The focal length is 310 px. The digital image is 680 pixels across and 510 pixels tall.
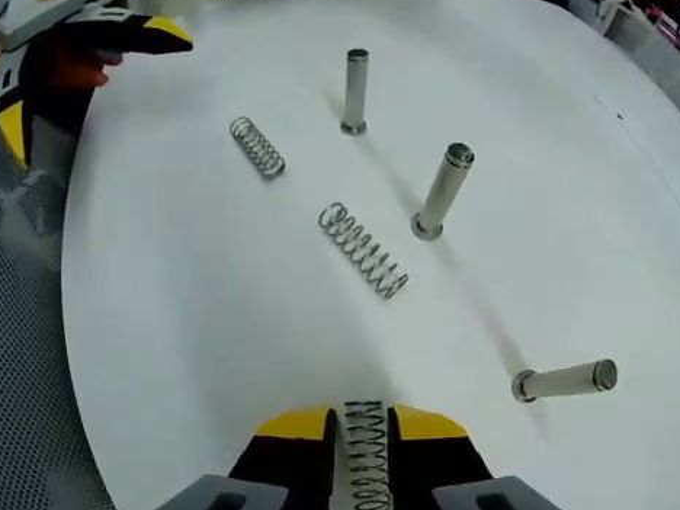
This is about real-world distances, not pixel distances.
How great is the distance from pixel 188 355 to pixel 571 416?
7.85 inches

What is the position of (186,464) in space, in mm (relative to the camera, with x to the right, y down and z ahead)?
(-73, 96, 106)

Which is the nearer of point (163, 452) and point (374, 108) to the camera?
point (163, 452)

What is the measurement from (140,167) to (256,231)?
0.380 feet

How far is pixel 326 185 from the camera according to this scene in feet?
0.563

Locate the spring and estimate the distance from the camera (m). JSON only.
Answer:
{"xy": [368, 477], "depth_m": 0.106}

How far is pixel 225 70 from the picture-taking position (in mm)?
236

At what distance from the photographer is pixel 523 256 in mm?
153

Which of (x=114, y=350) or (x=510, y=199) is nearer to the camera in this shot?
(x=114, y=350)

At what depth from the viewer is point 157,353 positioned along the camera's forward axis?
0.129 metres

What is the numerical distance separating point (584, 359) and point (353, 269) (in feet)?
0.462

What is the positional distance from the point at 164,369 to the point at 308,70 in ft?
0.795

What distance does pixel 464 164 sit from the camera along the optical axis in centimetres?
10.8

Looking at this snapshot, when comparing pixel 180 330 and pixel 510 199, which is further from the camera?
pixel 510 199

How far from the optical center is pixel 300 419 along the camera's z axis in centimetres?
9.2

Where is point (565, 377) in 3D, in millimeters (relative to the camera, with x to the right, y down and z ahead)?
(88, 46, 89)

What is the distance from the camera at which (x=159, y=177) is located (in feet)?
0.584

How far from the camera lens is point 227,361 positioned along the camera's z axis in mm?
129
